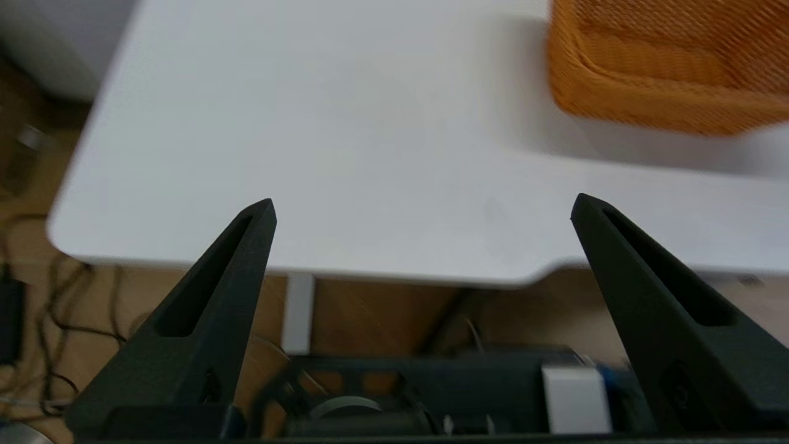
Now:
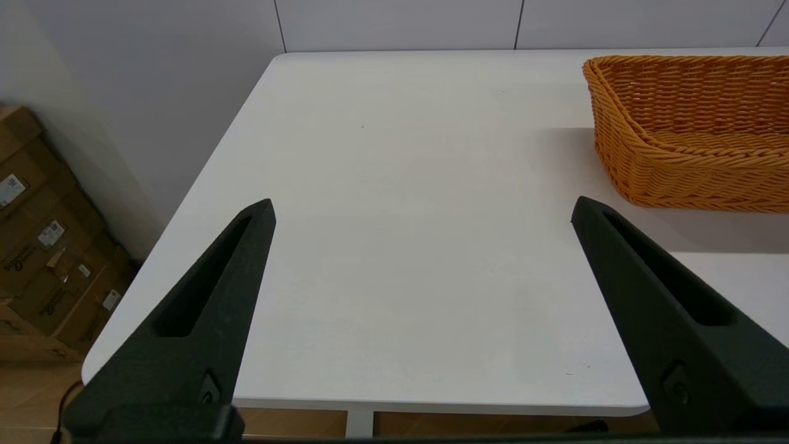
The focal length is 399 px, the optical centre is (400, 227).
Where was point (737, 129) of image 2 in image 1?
[673, 41]
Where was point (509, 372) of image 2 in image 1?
[429, 252]
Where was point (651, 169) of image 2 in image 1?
[580, 85]
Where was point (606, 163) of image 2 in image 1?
[548, 64]
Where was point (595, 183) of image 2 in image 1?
[535, 84]
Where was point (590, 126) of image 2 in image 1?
[543, 17]
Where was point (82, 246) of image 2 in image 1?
out of view
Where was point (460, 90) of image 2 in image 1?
out of view
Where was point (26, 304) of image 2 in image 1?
out of view
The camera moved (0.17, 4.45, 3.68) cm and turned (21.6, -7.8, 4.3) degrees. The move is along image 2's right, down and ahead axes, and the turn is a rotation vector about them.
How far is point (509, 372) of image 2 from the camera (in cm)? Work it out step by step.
Match in image 1: (429, 252)
Lens distortion: small
With the camera's turn undone = (429, 252) rotated by (-21.6, 7.8, -4.3) degrees = (499, 412)
Shift in y = 412 − 372 = 40 px
Pixels from centre = 412 − 227 = 185 px
Depth = (focal length × move down − pixels from centre × move ahead) / shift = (399 × 4.45 − 185 × 3.68) / 40 = (1775.55 − 680.8) / 40 = 1094.75 / 40 = 27.4 cm
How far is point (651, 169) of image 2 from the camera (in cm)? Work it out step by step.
Match in image 1: (580, 85)
Lens distortion: small
With the camera's turn undone = (580, 85) rotated by (-21.6, 7.8, -4.3) degrees = (630, 222)
Shift in y = 222 − 169 = 53 px
Pixels from centre = 222 − 227 = -5 px
Depth = (focal length × move down − pixels from centre × move ahead) / shift = (399 × 4.45 − (-5) × 3.68) / 53 = (1775.55 − (-18.4)) / 53 = 1793.95 / 53 = 33.8 cm
